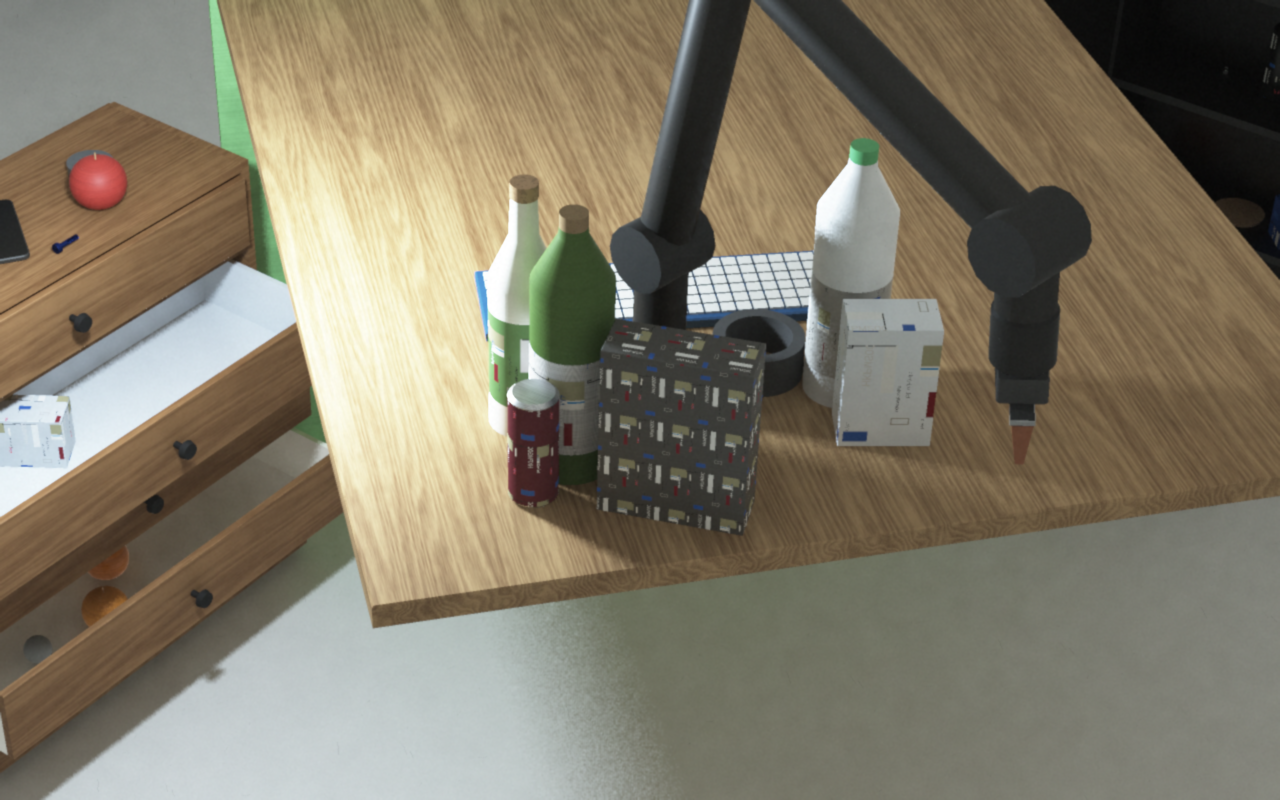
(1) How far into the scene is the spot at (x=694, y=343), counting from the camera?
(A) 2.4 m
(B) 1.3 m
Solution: A
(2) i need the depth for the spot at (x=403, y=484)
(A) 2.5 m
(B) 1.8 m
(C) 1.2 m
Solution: A
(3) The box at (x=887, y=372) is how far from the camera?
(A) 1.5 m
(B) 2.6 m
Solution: B
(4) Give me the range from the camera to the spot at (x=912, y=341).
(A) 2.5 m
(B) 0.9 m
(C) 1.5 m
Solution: A
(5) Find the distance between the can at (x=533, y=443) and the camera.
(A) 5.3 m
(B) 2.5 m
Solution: B
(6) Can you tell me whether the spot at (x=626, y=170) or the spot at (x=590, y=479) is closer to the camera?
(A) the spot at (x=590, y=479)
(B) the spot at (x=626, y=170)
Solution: A
